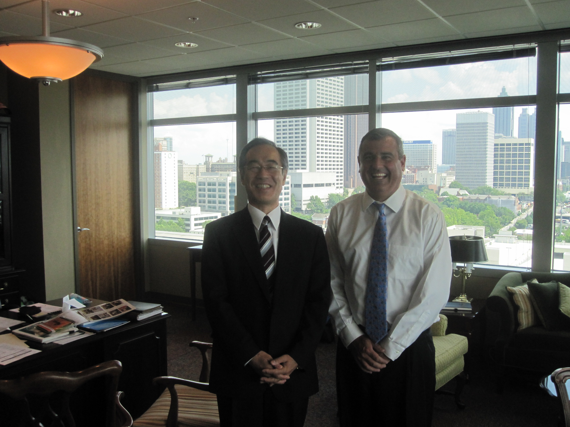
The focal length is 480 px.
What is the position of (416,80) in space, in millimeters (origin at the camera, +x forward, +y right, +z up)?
(4730, 1288, 1310)

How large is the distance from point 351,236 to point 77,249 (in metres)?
4.21

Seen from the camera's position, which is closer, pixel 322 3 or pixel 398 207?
pixel 398 207

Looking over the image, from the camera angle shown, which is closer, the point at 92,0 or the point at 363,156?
the point at 363,156

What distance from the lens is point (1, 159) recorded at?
14.7ft

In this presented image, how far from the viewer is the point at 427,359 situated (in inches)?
75.8

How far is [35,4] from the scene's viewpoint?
3391 millimetres

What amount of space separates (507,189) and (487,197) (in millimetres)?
182

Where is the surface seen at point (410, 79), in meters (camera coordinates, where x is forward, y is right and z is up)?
(4.75, 1.24, 1.32)

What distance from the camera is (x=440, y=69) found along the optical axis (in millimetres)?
4621

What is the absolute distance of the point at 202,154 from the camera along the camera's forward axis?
612 cm

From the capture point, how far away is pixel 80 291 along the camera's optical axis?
5.48 m

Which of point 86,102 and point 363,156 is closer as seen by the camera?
point 363,156

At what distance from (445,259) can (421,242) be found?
0.39 feet

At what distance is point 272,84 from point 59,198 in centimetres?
263

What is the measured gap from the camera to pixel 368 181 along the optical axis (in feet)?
6.46

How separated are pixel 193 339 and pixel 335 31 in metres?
3.21

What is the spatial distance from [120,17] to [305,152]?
241cm

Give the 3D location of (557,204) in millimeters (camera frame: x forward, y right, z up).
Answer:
(4258, 2405, 79)

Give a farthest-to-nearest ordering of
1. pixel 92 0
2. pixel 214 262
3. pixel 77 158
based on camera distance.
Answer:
pixel 77 158, pixel 92 0, pixel 214 262

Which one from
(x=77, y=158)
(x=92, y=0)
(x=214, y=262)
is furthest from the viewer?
(x=77, y=158)

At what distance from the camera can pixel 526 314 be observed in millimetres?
3648

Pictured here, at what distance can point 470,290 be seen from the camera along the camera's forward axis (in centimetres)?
452
